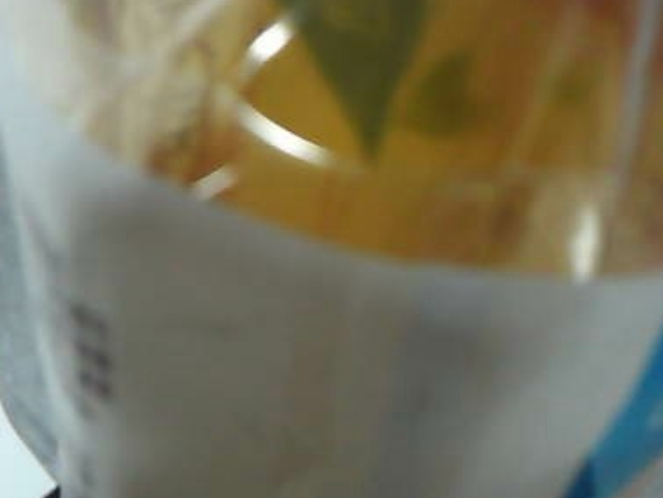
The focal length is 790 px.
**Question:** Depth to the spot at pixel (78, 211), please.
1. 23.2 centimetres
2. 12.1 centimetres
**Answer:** 1

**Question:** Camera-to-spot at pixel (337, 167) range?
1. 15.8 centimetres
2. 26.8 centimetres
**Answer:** 2

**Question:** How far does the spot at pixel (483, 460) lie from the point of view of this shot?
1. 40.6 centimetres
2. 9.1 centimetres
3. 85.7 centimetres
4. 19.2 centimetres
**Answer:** 4

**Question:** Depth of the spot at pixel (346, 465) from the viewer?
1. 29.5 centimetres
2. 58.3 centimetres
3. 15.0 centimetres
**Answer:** 3

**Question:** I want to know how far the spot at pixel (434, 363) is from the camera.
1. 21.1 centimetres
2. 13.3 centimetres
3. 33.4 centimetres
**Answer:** 1

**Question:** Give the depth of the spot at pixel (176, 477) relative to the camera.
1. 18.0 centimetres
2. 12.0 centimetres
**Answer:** 1

